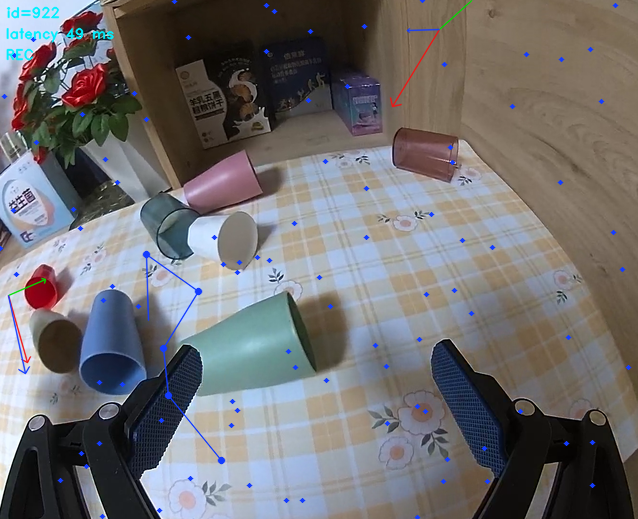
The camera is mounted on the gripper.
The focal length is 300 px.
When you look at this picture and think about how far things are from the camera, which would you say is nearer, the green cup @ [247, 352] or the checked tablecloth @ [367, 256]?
green cup
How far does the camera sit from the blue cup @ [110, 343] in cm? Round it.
21
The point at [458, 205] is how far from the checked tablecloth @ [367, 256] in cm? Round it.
16
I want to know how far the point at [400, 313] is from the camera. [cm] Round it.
28
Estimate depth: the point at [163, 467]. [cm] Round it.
19
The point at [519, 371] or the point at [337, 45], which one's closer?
point at [519, 371]
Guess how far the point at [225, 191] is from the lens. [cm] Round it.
39
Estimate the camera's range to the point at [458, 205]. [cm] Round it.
37
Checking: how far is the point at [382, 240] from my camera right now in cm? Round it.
34
